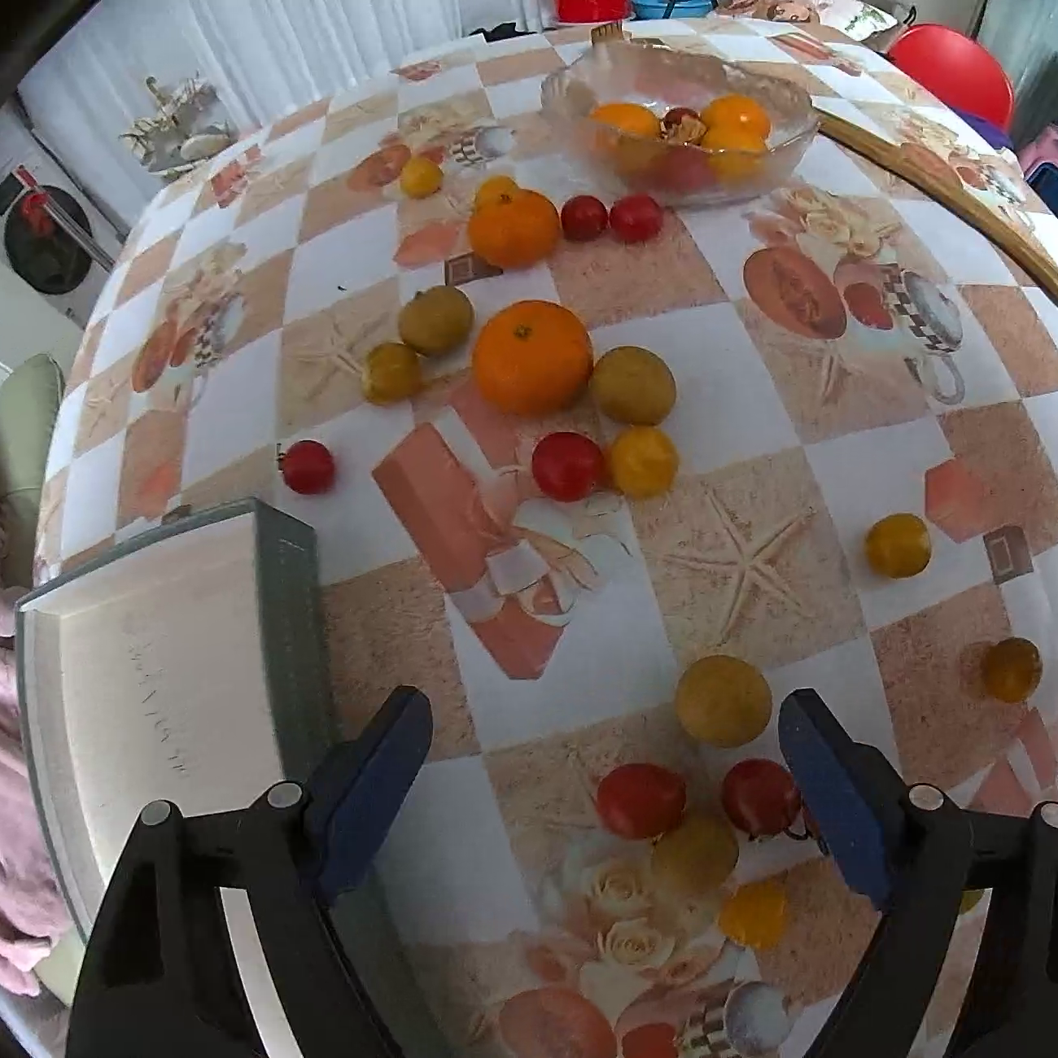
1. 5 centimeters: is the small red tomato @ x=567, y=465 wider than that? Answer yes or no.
no
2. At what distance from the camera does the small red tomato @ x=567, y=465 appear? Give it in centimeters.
Depth: 14.4 centimeters.
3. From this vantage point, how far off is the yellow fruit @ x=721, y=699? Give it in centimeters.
12.7 centimeters.
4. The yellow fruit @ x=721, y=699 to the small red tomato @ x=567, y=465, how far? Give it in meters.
roughly 0.078 meters
